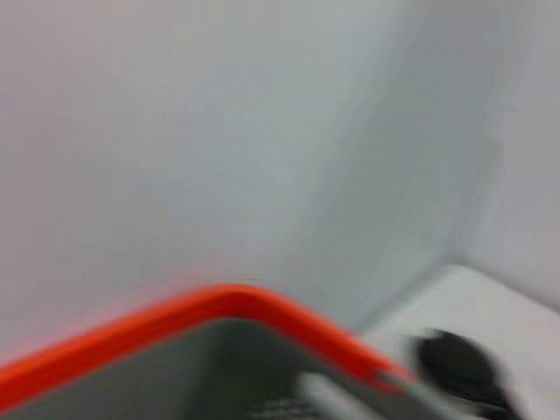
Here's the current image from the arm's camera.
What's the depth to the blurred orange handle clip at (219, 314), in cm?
36.6 cm

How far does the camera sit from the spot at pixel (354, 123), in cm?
41.8 cm

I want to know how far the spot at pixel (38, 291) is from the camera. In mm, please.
269 mm

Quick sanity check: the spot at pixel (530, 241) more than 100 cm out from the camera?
no

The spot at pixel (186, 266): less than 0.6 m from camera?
yes

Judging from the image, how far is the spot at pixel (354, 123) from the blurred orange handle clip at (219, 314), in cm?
18.0 cm

